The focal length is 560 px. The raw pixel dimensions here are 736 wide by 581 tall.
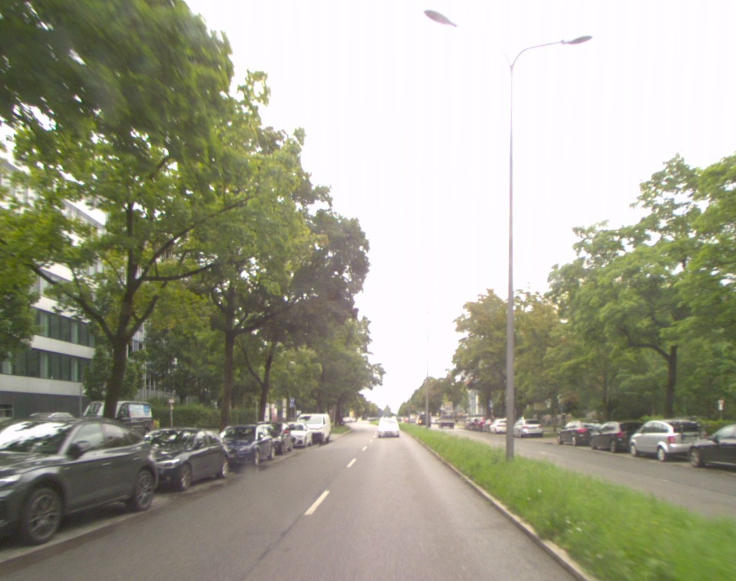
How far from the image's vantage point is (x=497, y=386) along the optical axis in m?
70.2

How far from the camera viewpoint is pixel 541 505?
7095 mm

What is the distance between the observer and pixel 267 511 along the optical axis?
31.6ft

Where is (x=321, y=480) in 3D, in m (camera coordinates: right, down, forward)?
(-1.27, 5.06, 14.38)

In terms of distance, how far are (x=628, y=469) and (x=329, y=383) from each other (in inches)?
1603

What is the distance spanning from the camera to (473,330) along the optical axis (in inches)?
2255

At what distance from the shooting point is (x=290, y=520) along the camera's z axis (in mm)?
8725

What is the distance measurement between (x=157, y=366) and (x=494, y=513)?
167 feet

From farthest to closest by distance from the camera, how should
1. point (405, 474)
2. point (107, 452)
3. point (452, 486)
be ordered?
1. point (405, 474)
2. point (452, 486)
3. point (107, 452)

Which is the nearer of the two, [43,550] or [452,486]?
[43,550]

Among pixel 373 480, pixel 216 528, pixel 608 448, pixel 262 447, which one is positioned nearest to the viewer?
pixel 216 528

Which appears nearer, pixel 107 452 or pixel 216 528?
pixel 216 528

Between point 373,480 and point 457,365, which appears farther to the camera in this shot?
point 457,365

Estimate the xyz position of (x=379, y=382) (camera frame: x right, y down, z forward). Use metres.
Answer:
(1.52, 12.02, 72.26)

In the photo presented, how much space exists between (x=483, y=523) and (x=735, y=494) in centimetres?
700

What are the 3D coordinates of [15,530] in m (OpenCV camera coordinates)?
(-4.27, 2.86, 6.41)

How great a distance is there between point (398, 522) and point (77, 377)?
48.0m

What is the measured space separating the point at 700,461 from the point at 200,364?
1764 inches

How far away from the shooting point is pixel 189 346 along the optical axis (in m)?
54.4

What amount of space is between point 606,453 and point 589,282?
8.01 meters

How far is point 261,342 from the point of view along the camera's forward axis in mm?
30207

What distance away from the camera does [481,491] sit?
10251 millimetres

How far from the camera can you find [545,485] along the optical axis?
9.47 m
